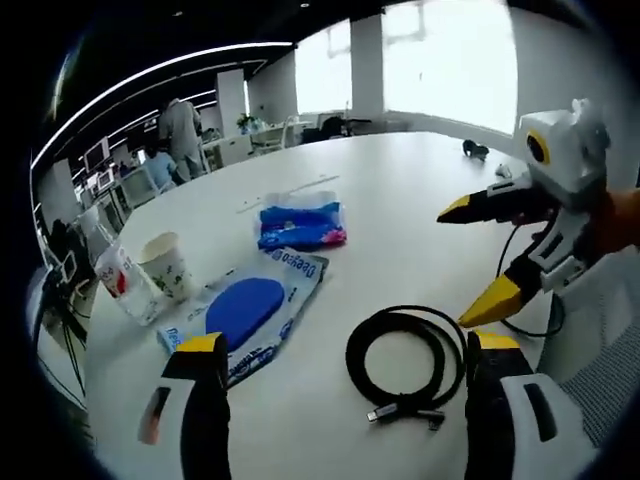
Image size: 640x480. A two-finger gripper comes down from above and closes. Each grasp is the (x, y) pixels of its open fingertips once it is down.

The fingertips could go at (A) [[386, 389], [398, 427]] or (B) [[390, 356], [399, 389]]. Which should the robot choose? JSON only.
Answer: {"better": "A", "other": "misses"}

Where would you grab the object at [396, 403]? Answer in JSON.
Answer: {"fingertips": [[388, 391], [397, 425]]}

